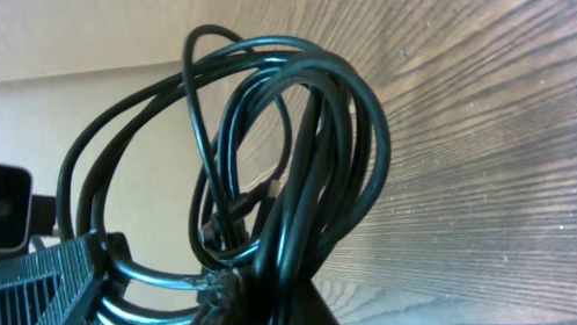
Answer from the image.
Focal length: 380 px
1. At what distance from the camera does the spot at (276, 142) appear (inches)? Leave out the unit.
19.6
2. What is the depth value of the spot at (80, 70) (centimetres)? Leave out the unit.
84.0
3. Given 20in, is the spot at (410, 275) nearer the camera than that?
Yes
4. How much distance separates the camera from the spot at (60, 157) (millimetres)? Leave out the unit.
863
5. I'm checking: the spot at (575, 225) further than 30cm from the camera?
No
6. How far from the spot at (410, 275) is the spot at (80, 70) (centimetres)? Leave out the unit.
84.0
